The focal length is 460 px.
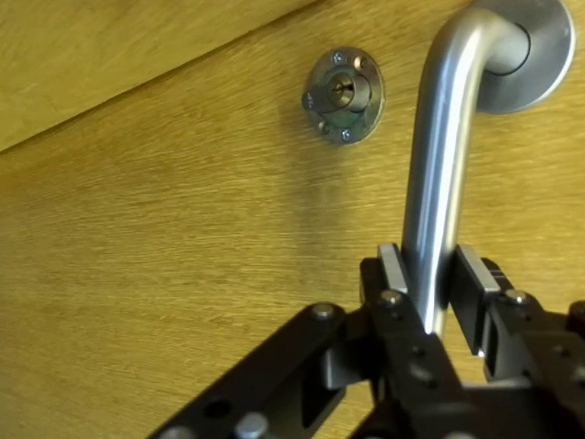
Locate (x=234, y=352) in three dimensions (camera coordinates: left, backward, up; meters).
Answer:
(0.039, -0.326, -0.092)

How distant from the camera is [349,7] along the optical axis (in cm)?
22.9

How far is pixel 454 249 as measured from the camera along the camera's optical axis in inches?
6.19

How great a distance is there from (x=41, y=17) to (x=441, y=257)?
203mm

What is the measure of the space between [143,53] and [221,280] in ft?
0.496

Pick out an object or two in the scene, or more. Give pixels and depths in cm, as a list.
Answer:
- round metal plate (554, 48): 16.7 cm

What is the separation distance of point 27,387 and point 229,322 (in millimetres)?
422

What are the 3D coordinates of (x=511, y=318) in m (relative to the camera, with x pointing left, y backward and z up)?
(-0.055, -0.113, -0.025)

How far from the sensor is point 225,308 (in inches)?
12.85

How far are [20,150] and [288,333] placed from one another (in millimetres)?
507

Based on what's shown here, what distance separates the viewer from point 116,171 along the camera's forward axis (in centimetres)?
39.8

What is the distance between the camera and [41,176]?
0.494m

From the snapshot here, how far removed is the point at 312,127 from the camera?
253 mm

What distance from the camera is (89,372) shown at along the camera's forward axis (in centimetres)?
48.4

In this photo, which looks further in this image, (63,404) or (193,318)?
(63,404)

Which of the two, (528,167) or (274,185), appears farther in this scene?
(274,185)

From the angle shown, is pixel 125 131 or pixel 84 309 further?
pixel 84 309

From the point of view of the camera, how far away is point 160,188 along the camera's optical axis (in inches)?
14.16
